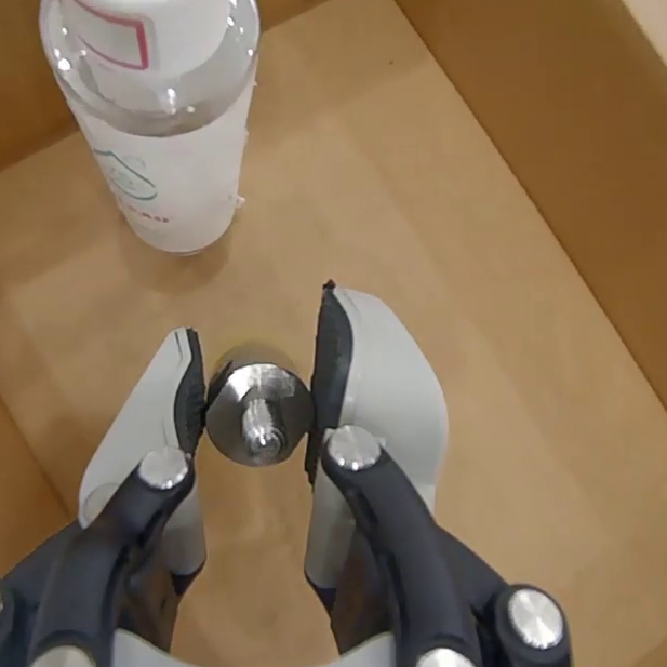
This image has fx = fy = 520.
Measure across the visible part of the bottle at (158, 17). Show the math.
True span ≈ 4.0 cm
Edge pixels: (39, 17), (258, 17)
Span in the image = 258 - 39 = 219 px
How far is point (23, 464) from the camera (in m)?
0.16
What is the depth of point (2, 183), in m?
0.18
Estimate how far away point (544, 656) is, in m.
0.06
